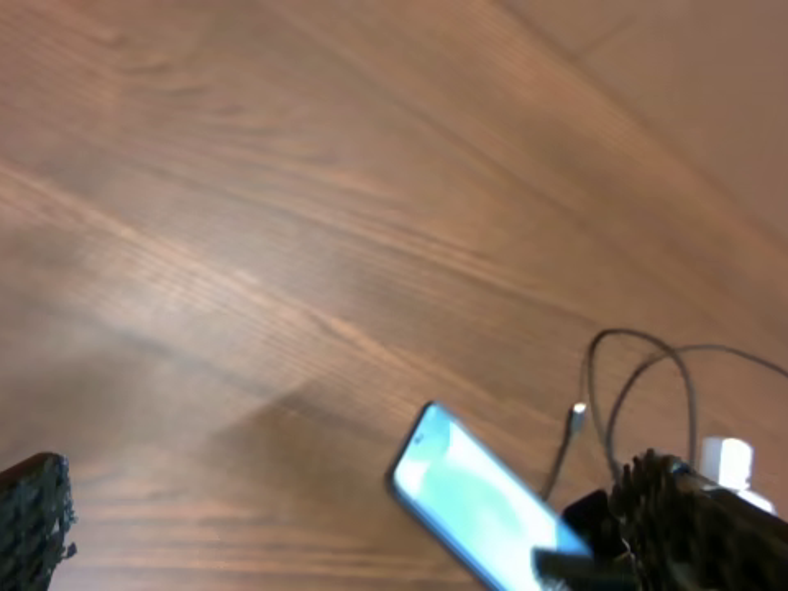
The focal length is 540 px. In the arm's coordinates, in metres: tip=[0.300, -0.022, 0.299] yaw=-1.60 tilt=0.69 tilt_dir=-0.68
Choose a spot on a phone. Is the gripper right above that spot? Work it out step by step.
Phone: pixel (453, 485)
Where the gripper would land: (133, 371)
Gap right in the picture: about 0.142 m
Gap up in the picture: about -0.051 m
Picture right, in the arm's axes = (cos(yaw), sin(yaw)) = (cos(-1.60), sin(-1.60)) = (-0.029, -1.000)
Picture up, in the arm's axes = (-sin(yaw), cos(yaw)) = (1.000, -0.029)
Move = gap right * picture right + gap up * picture up = 0.142 * (-0.029, -1.000) + (-0.051) * (1.000, -0.029) = (-0.055, -0.141) m
New position = tip + move = (0.300, -0.022) + (-0.055, -0.141) = (0.245, -0.163) m
Length of the move = sqrt((-0.055)^2 + (-0.141)^2) = 0.151 m
Lined up (within 0.02 m)? 0.151 >= 0.02, so no
